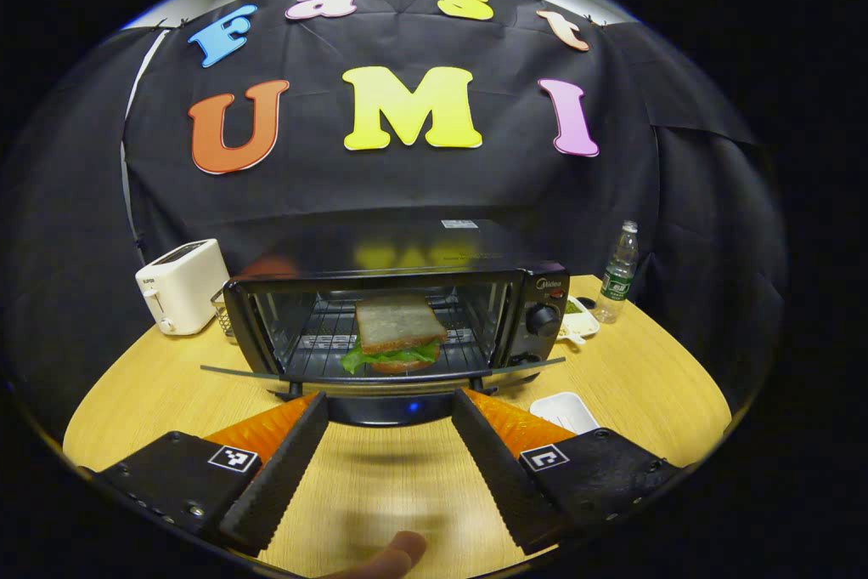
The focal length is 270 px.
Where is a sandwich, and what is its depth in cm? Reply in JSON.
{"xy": [403, 333], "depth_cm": 28.7}
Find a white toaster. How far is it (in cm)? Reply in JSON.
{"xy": [180, 280], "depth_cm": 37.4}
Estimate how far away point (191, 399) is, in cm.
26.7
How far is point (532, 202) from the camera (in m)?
0.60
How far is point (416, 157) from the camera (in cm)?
57.3
